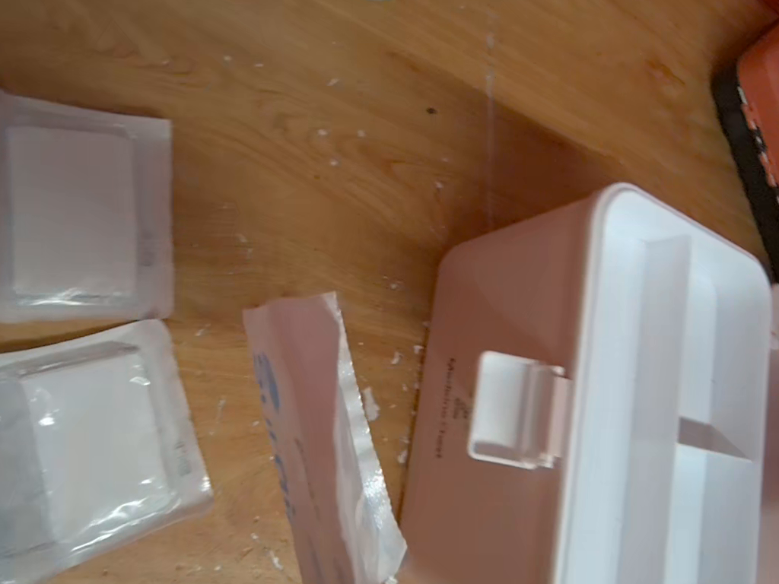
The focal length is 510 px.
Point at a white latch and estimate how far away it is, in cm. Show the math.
Position in the image: (521, 393)
Edge pixels: (514, 465), (527, 359)
Span in pixels = sqrt((527 - 514)^2 + (465 - 359)^2) = 107 px
Actual span ≈ 4.4 cm
Distance = focal length * actual span / span in pixels = 510 * 4.4 / 107 = 21.0 cm
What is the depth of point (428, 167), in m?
0.346
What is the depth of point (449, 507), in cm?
27.9
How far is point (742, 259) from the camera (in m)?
0.290
